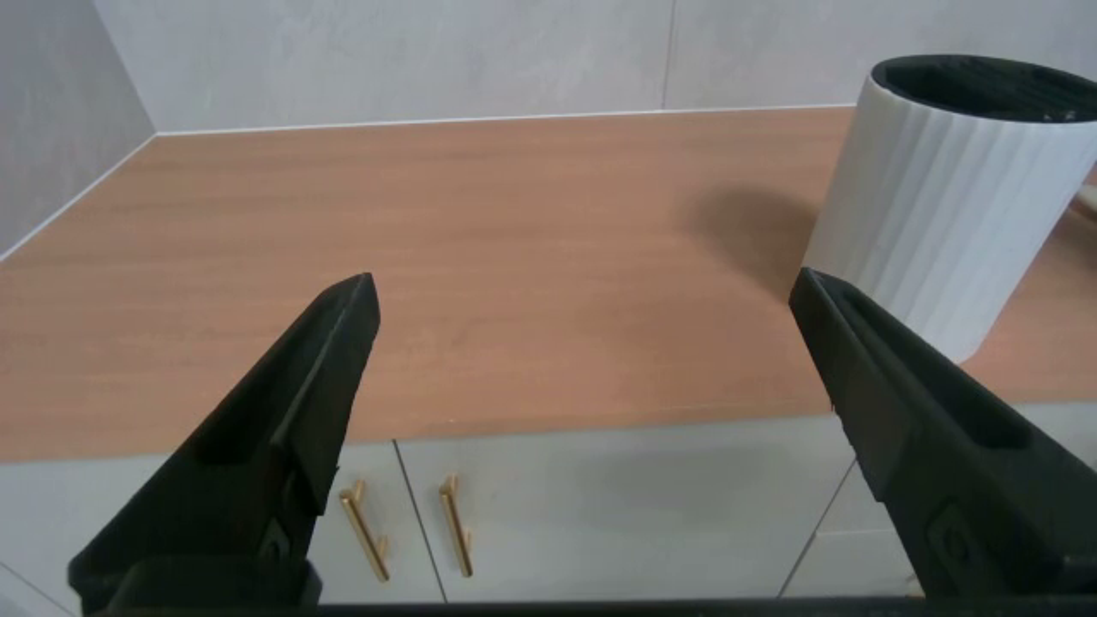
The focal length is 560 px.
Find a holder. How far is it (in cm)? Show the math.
Position in the image: (952, 189)
Edge pixels: (856, 114), (1047, 235)
Apparent size = √((1047 - 856)² + (235 - 114)²) = 226 px
True size ≈ 14.1 cm
Distance from the camera = focal length × true size / apparent size = 560 × 14.1 / 226 = 34.9 cm
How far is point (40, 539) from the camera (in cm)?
47.8
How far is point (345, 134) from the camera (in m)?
0.805
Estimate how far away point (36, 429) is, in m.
0.404
